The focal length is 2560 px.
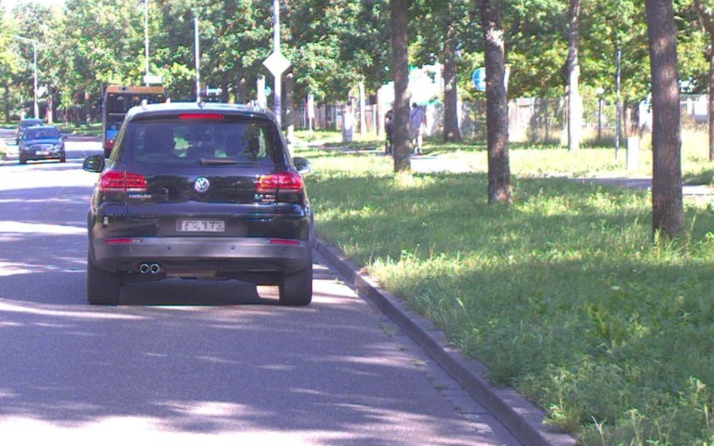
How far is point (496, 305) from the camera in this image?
17615 millimetres

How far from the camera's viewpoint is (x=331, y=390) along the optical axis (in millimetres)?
14736

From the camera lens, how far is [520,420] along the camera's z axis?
13.0m

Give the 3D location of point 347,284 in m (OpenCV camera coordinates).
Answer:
(-0.09, 0.57, 23.97)

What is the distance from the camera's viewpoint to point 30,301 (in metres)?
21.4

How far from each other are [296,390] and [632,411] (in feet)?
11.3

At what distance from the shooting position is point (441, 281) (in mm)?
20565

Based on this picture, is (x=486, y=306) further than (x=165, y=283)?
No

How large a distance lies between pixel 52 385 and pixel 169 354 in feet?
7.03

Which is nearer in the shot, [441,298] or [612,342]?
[612,342]

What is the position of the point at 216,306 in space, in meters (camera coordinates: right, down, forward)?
(-1.13, 0.67, 20.69)

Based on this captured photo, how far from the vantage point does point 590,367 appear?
511 inches

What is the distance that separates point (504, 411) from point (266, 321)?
6.05 m

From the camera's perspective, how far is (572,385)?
1247cm

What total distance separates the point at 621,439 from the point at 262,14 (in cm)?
6501

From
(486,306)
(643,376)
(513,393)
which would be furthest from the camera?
(486,306)

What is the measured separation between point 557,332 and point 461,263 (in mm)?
6335

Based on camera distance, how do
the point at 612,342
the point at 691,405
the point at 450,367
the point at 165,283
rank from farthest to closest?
the point at 165,283 > the point at 450,367 > the point at 612,342 > the point at 691,405

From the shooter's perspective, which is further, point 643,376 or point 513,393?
point 513,393

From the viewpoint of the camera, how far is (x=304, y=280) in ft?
65.9

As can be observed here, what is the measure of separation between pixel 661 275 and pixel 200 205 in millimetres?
3599

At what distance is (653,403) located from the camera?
11567 millimetres

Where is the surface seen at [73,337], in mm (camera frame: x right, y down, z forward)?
(-1999, 801, 18060)
